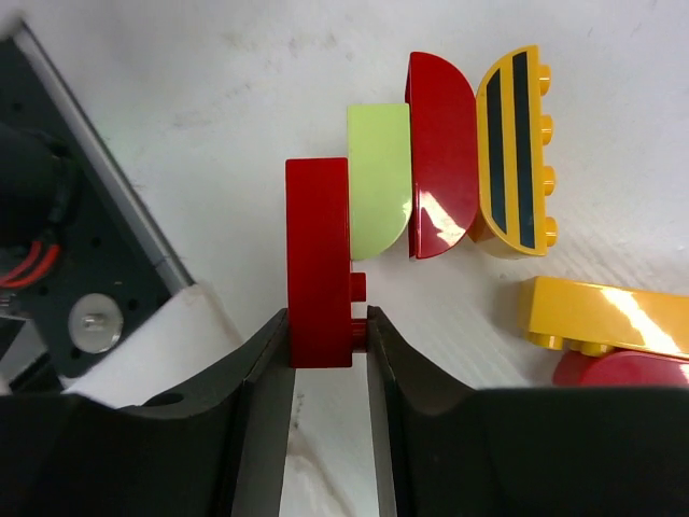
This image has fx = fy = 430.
Straight-line distance, the lime brick located at (379,194) to the spot at (612,368), in centimetres? Digits only.
9.2
Of the two, the yellow striped brick located at (515,151) and the spot at (267,275), which is closest to the camera?
yellow striped brick located at (515,151)
Can you tell how far the red half-round brick located at (439,151) is from the camera, in centimetres? Digits only.
12.5
From where the camera is, is the spot at (64,69) the more distant one compared to the lime brick located at (379,194)? Reply YES or NO.
YES
Tell me the depth offset from the spot at (228,442) to the spot at (333,145). Report lengths in centimetres. Digits only.
13.4
Find the distance between the spot at (612,256) and the camera. Report lengths in centimetres. Digits only.
16.4
Of the spot at (612,368) and the spot at (238,217), which one is farther from the camera?
spot at (238,217)
how far away is the red half-round brick located at (439,151) from the yellow striped brick located at (515,151)
Report lengths in centimetres. Digits only.
2.2
